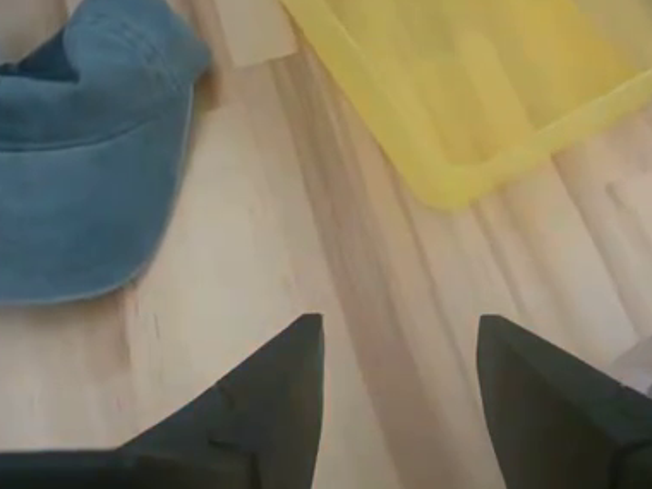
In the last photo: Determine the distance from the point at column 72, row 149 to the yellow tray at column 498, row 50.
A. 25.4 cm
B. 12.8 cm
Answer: A.
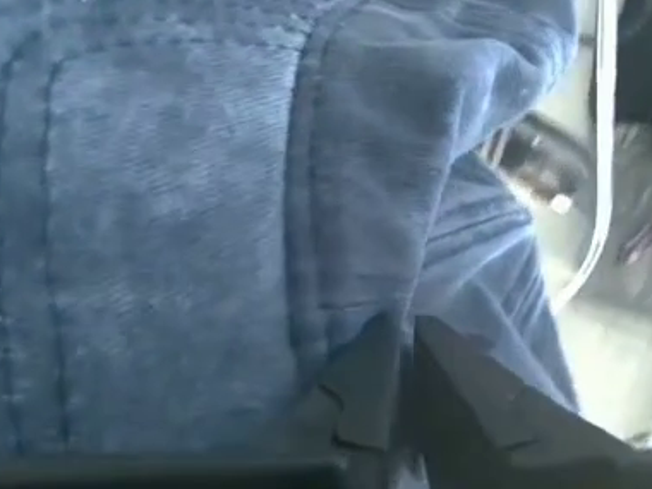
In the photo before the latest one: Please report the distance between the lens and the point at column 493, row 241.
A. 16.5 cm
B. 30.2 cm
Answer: B.
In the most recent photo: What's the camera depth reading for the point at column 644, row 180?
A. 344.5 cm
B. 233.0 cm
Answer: B.
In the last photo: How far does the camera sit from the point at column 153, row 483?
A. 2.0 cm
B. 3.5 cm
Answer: B.
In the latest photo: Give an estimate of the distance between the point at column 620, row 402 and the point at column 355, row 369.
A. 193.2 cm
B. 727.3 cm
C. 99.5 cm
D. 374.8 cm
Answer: D.
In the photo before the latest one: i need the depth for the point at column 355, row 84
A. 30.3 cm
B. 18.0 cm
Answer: A.
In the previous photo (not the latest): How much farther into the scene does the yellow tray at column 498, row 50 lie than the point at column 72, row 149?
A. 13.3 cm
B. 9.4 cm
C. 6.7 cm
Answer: C.
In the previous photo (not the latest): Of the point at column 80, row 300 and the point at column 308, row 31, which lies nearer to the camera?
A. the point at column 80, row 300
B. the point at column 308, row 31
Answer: A.
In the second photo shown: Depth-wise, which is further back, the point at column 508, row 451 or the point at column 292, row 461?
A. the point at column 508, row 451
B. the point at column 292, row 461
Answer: A.
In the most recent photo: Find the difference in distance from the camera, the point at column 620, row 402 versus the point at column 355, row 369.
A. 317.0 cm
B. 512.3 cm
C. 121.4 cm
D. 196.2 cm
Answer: A.
